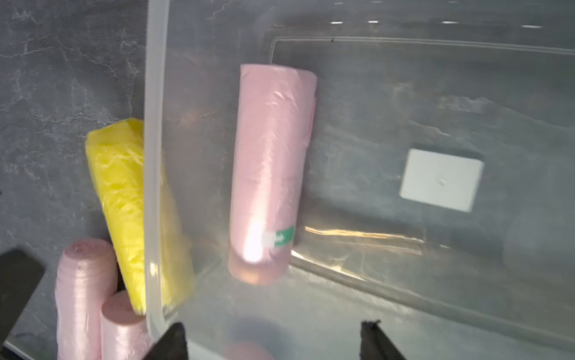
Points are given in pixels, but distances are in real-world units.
point-to-point distance the point at (34, 62)–the point at (123, 169) - 17 cm.
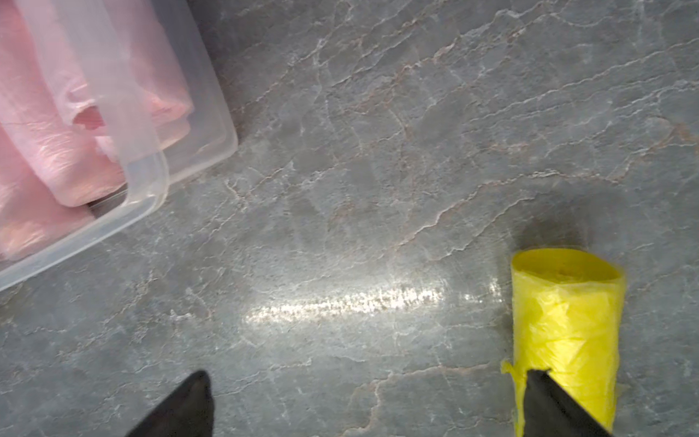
point-to-point distance the point at (475, 105)–the point at (290, 256) - 15 cm.
